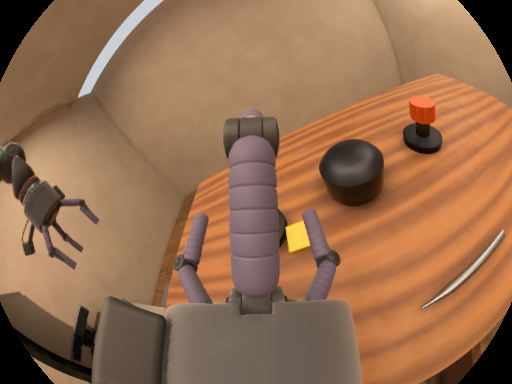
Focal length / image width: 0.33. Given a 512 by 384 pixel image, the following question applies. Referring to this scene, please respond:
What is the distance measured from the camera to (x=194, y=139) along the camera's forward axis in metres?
2.234

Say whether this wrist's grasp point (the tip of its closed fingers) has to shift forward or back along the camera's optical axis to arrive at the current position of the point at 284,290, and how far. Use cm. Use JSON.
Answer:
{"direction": "forward", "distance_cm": 7.9}

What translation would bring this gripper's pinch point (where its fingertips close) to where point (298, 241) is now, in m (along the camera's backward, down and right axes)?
(-0.112, 0.077, 0.066)

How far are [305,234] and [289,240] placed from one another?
27mm

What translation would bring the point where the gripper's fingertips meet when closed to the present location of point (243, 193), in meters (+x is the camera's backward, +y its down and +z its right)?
(0.092, 0.001, -0.002)

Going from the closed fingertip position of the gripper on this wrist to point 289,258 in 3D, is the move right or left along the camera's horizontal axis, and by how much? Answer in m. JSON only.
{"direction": "right", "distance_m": 0.054}

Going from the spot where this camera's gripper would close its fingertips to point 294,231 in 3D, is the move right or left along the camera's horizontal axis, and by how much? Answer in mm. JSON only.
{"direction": "right", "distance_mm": 63}

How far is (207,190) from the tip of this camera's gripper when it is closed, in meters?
0.469

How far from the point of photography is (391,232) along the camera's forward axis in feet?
0.576

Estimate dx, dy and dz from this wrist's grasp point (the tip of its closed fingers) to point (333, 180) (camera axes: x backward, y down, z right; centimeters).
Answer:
(-9.1, -1.6, 11.3)

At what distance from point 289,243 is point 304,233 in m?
0.028

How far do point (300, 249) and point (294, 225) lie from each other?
1.79 inches

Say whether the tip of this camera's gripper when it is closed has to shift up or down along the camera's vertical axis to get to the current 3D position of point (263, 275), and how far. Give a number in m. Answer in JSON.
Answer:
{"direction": "down", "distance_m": 0.022}

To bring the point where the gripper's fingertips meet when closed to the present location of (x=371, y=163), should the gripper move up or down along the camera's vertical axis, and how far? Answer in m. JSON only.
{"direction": "up", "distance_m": 0.038}

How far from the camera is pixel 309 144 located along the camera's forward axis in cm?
42.3

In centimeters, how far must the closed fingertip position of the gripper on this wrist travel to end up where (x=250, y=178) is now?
9.1

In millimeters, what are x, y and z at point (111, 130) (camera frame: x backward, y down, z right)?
(-1808, -960, -2256)

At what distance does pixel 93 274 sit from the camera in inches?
39.56

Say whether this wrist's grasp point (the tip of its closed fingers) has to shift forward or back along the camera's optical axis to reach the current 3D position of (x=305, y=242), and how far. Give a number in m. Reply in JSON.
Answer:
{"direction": "forward", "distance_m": 0.104}

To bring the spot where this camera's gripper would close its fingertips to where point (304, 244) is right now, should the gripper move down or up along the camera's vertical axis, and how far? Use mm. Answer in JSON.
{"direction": "down", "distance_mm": 79}
